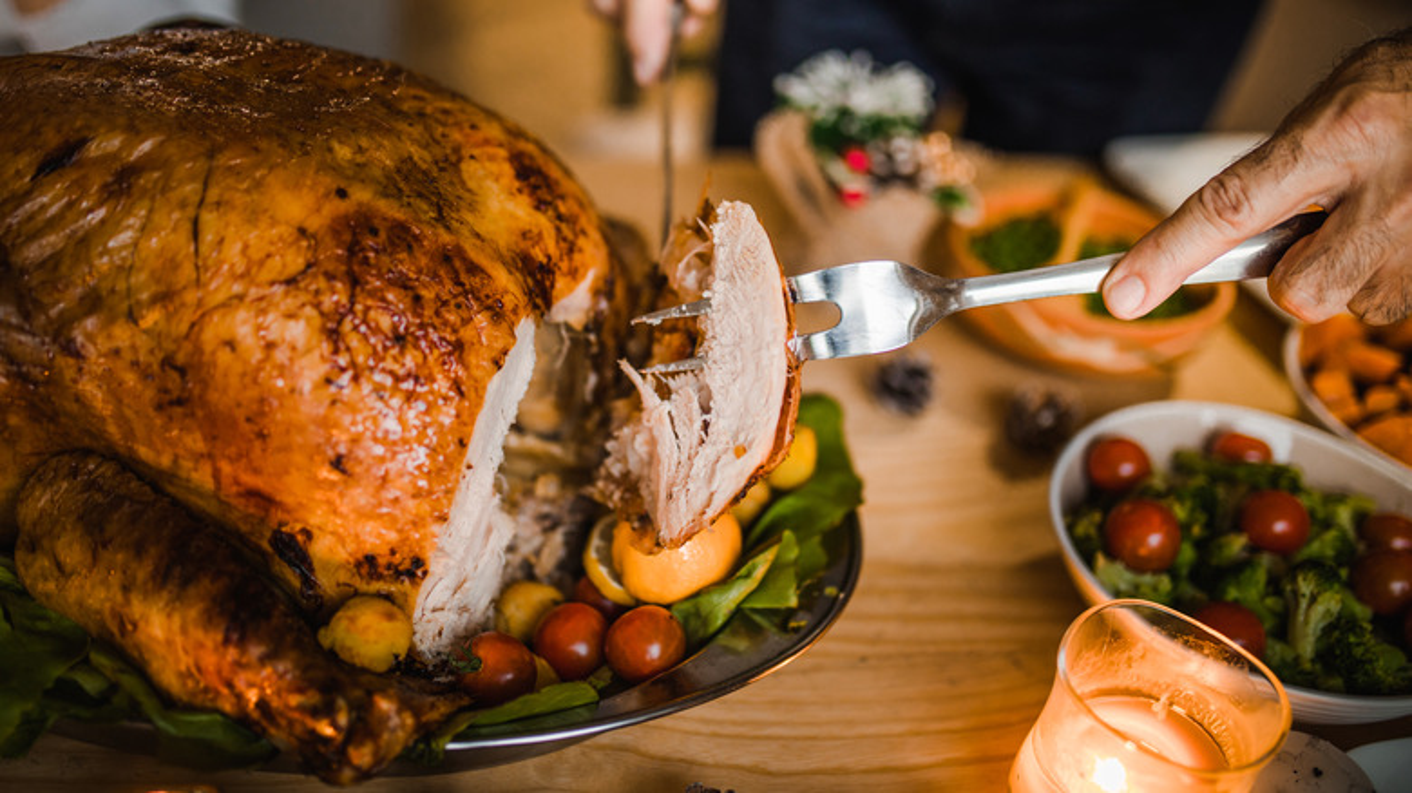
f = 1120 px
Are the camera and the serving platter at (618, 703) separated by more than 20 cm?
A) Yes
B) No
A

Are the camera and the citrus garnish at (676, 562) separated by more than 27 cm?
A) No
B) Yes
B

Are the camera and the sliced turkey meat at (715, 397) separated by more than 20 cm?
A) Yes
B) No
A

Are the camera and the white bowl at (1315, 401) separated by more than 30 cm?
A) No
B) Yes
B

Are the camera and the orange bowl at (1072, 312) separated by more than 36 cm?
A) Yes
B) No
A

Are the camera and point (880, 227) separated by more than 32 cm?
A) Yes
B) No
A

